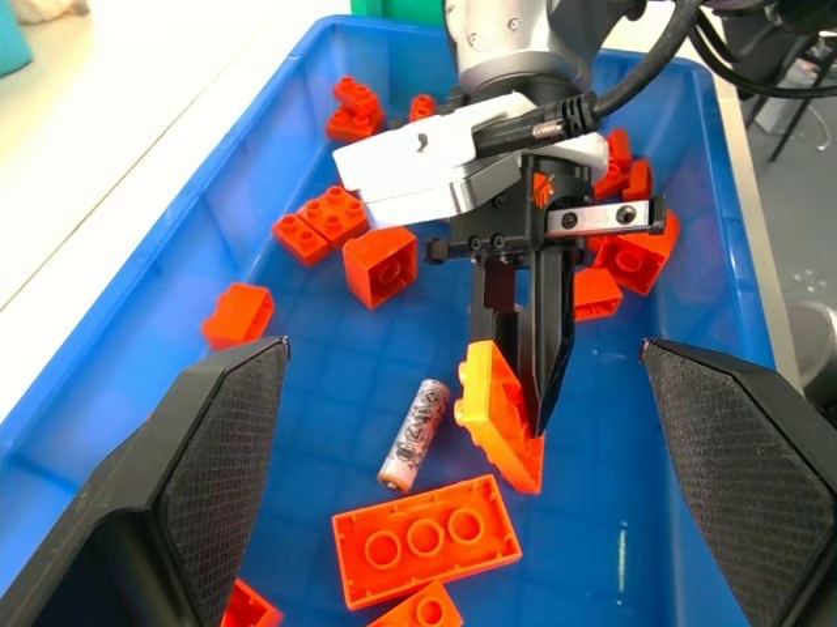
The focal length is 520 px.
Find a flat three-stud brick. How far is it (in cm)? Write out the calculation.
Pixel: (427, 538)
Edge pixels: (339, 565), (507, 514)
Span in pixels = √((507 - 339)² + (565 - 514)²) = 176 px
Physical span ≈ 5.7 cm
Depth = focal length × physical span / span in pixels = 520 × 5.7 / 176 = 16.8 cm
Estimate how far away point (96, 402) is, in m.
0.17
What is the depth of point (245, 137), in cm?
23.4
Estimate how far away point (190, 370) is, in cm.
7.4
